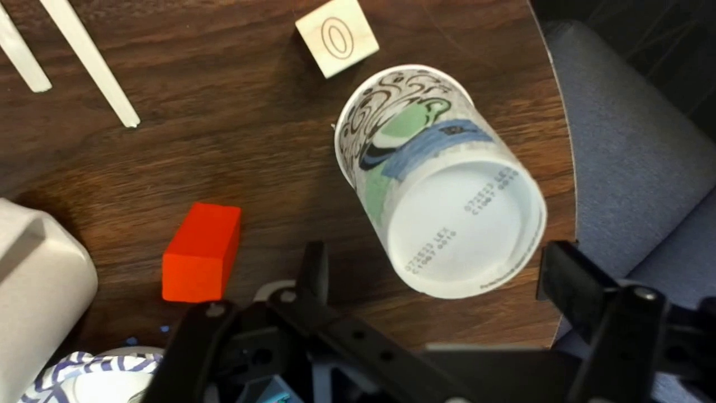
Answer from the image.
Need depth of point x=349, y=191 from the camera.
0.264 m from the camera.
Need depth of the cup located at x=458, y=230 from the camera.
0.156 m from the camera.
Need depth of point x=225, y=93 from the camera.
0.230 m from the camera.
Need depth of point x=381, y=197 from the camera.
0.162 m from the camera.
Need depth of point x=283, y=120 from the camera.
0.240 m from the camera.
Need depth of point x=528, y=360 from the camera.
0.094 m from the camera.
